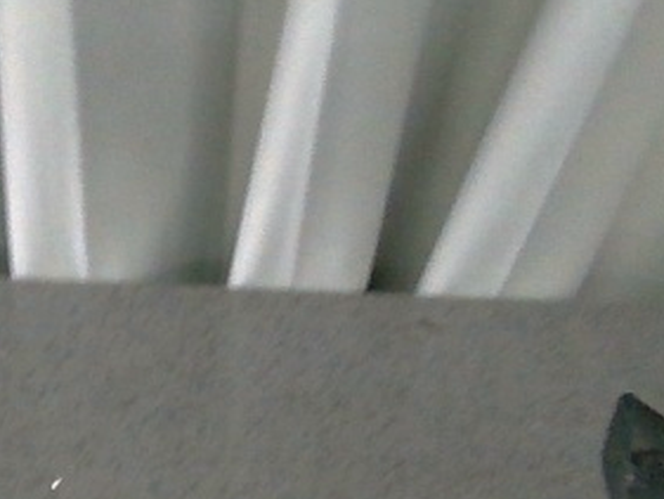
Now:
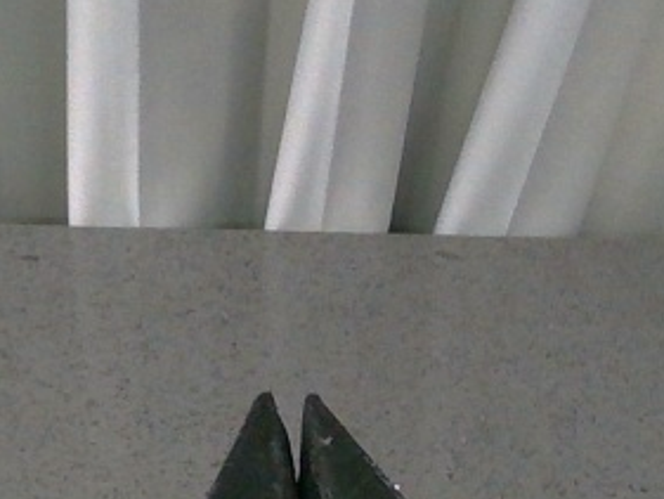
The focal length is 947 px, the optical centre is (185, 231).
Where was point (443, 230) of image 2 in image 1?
[427, 290]
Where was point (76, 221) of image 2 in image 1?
[19, 272]
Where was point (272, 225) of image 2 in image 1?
[237, 281]
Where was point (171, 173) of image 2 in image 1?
[122, 227]
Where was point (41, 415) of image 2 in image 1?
out of view
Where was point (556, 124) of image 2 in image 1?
[560, 189]
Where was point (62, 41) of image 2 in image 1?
out of view
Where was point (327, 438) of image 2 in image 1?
on the gripper
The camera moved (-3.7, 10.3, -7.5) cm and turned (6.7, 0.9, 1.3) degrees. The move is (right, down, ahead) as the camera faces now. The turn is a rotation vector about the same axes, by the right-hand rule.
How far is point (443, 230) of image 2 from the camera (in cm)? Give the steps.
Match in image 1: (427, 290)
Lens distortion: small
Corrected for the turn = (427, 290) rotated by (-6.7, -0.9, -1.3) degrees = (417, 397)
Shift in y = 397 − 230 = 167 px
Pixels from centre = 397 − 231 = 166 px
Depth = (focal length × move down − pixels from centre × move ahead) ÷ shift = (947 × 10.3 − 166 × (-7.5)) ÷ 167 = (9754.1 − (-1245)) ÷ 167 = 10999.1 ÷ 167 = 65.9 cm
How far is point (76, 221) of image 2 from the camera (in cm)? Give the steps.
Match in image 1: (19, 272)
Lens distortion: small
Corrected for the turn = (19, 272) rotated by (-6.7, -0.9, -1.3) degrees = (4, 388)
Shift in y = 388 − 221 = 167 px
Pixels from centre = 388 − 231 = 157 px
Depth = (focal length × move down − pixels from centre × move ahead) ÷ shift = (947 × 10.3 − 157 × (-7.5)) ÷ 167 = (9754.1 − (-1177.5)) ÷ 167 = 10931.6 ÷ 167 = 65.5 cm
